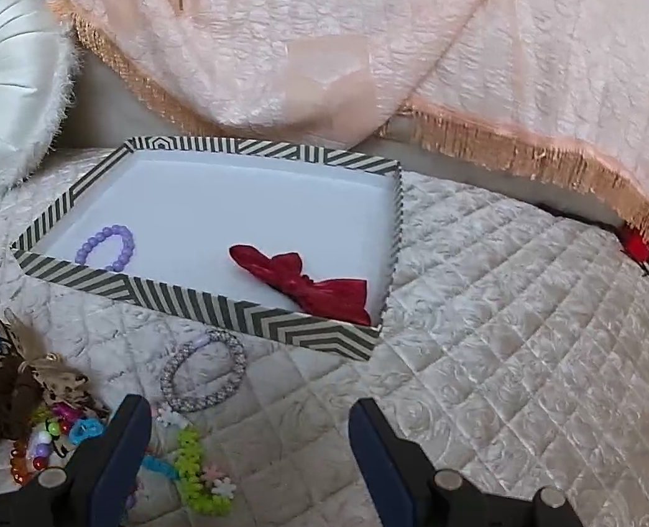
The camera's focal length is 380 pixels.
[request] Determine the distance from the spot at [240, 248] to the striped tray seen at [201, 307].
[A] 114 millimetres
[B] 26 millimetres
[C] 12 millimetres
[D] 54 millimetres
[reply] D
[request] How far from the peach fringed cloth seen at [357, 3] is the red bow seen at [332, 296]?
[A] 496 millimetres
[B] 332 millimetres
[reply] B
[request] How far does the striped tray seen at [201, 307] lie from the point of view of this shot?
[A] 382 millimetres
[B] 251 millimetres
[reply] B
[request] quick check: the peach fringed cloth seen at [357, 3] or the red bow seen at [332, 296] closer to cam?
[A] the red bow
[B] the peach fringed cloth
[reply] A
